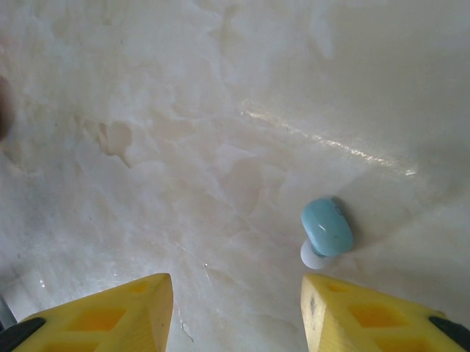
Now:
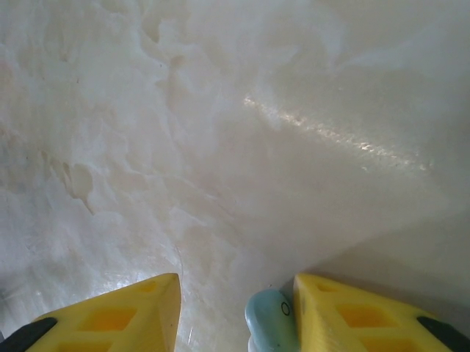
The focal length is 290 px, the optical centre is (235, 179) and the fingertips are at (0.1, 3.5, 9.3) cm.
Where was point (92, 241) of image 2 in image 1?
[127, 195]
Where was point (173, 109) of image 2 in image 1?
[226, 54]
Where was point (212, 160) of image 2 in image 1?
[264, 95]
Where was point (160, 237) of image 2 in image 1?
[206, 177]
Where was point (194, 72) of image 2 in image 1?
[249, 18]
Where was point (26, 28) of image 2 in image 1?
out of view
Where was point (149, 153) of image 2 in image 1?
[197, 98]
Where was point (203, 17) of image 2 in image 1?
out of view
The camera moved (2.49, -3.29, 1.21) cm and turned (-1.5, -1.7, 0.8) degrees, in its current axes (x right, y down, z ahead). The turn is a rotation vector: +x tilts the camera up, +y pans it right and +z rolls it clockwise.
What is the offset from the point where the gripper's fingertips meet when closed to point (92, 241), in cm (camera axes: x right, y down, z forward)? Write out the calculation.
Match in image 1: (127, 195)
Lens distortion: small
With the camera's turn undone = (127, 195) rotated by (1.5, 1.7, -0.8) degrees = (137, 189)
Parallax in y = 189 − 241 = -52 px
Pixels from centre = 189 − 179 = 10 px
Depth = (focal length × move down − pixels from centre × move ahead) ÷ parallax = (290 × (-3.29) − 10 × 1.21) ÷ (-52) = (-954.1 − 12.1) ÷ (-52) = -966.2 ÷ (-52) = 18.6 cm
Right of the camera ≈ -9.3 cm
Down from the camera ≈ 4.1 cm
From the fingertips = (right, down, depth) − fingertips = (-9.3, 4.1, 18.6) − (0.1, 3.5, 9.3) = (-9.4, 0.6, 9.3) cm
Between the fingers? no
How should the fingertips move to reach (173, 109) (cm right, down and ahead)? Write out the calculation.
Match in image 1: (226, 54)
Lens distortion: small
With the camera's turn undone = (226, 54) rotated by (1.5, 1.7, -0.8) degrees = (233, 45)
Parallax in y = 45 − 109 = -64 px
Pixels from centre = 45 − 179 = -134 px
Depth = (focal length × move down − pixels from centre × move ahead) ÷ parallax = (290 × (-3.29) − (-134) × 1.21) ÷ (-64) = (-954.1 − (-162.14)) ÷ (-64) = -791.96 ÷ (-64) = 12.4 cm
Right of the camera = (x − centre x) × depth ÷ focal length = (173 − 235) × 12.4 ÷ 290 = -2.7 cm
Down from the camera = (y − centre y) × depth ÷ focal length = (109 − 179) × 12.4 ÷ 290 = -3.0 cm
From the fingertips = (right, down, depth) − fingertips = (-2.7, -3.0, 12.4) − (0.1, 3.5, 9.3) = (-2.8, -6.5, 3.1) cm
Between the fingers? no
